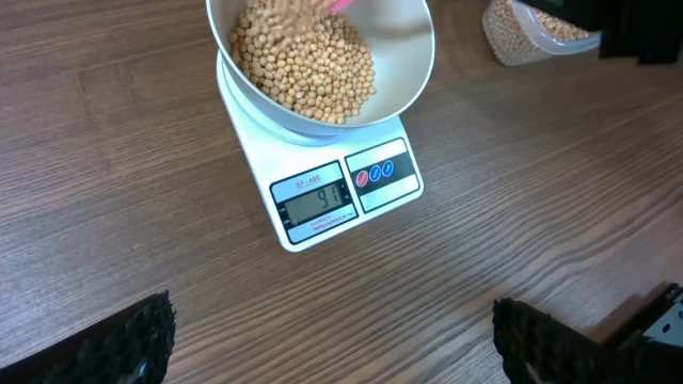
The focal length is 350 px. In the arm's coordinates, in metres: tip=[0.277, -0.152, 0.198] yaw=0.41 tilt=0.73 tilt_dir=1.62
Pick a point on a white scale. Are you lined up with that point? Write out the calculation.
White scale: at (321, 203)
Going straight down, the gripper lands at: (265, 283)
Error right in the picture ≈ 0.042 m
Error up in the picture ≈ 0.070 m
Picture right, in the arm's axes = (cos(yaw), sin(yaw)) = (cos(0.41), sin(0.41)) = (0.917, 0.399)
Picture up, in the arm's axes = (-sin(yaw), cos(yaw)) = (-0.399, 0.917)
Move = error right × picture right + error up × picture up = 0.042 × (0.917, 0.399) + 0.070 × (-0.399, 0.917) = (0.011, 0.081) m
Target = tip + move = (0.277, -0.152) + (0.011, 0.081) = (0.288, -0.071) m
Length of the move = √(0.011² + 0.081²) = 0.082 m
Lined up (within 0.02 m)? 0.082 ≥ 0.02, so no
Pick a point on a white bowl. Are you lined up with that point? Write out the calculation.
White bowl: at (400, 64)
Going straight down, the gripper lands at: (265, 283)
Error right in the picture ≈ 0.096 m
Error up in the picture ≈ 0.184 m
Picture right, in the arm's axes = (cos(yaw), sin(yaw)) = (cos(0.41), sin(0.41)) = (0.917, 0.399)
Picture up, in the arm's axes = (-sin(yaw), cos(yaw)) = (-0.399, 0.917)
Move = error right × picture right + error up × picture up = 0.096 × (0.917, 0.399) + 0.184 × (-0.399, 0.917) = (0.015, 0.207) m
Target = tip + move = (0.277, -0.152) + (0.015, 0.207) = (0.292, 0.055) m
Length of the move = √(0.015² + 0.207²) = 0.208 m
Lined up (within 0.02 m)? 0.208 ≥ 0.02, so no
